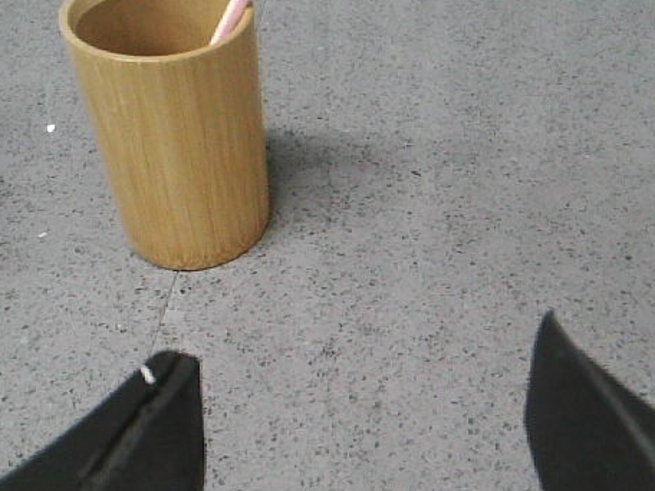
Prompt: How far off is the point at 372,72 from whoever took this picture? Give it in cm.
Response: around 49.5 cm

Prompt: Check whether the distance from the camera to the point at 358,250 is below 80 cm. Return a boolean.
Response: true

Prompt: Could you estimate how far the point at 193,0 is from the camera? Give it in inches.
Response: around 13.2 in

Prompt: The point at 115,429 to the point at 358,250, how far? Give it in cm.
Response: around 29.9 cm

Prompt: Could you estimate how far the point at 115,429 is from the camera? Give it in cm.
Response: around 8.9 cm

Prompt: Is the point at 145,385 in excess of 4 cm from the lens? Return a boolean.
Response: true

